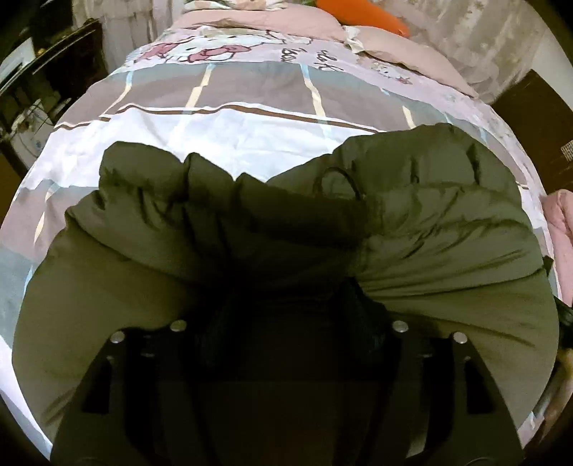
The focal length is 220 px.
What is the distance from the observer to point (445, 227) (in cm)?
10.7

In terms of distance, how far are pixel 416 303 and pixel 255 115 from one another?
0.28 meters

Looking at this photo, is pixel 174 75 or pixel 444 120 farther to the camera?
pixel 444 120

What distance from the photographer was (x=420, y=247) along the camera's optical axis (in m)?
0.11

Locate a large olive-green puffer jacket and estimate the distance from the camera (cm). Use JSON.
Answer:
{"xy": [411, 214], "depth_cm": 10.9}

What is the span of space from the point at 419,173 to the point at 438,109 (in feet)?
1.80

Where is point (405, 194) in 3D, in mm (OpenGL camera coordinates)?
(67, 19, -110)

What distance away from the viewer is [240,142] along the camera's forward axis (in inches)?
9.32

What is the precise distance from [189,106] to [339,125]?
0.722 feet

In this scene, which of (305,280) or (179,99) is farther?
(179,99)

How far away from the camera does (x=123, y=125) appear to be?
233mm

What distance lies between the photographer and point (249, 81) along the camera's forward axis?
310 millimetres

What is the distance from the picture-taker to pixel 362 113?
1.029ft

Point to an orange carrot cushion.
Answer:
(362, 14)

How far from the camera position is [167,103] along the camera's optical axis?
0.860 ft

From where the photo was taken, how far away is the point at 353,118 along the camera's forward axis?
0.985ft

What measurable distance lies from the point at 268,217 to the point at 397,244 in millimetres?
73

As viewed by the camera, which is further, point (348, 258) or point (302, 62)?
point (302, 62)

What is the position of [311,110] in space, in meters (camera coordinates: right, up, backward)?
(0.035, 0.174, -0.290)
